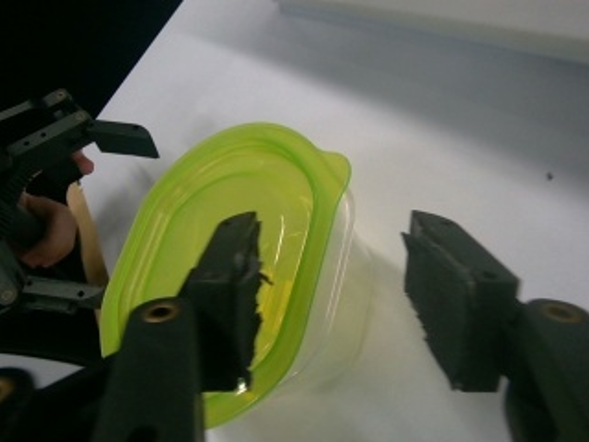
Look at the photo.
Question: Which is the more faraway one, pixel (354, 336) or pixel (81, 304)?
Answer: Pixel (81, 304)

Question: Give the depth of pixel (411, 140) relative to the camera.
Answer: 18.0 cm

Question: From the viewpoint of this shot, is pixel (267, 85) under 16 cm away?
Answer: No

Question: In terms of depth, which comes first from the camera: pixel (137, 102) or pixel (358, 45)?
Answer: Pixel (358, 45)

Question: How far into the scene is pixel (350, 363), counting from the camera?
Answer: 15.6 cm

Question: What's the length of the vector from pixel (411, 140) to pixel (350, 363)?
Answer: 10.0 cm

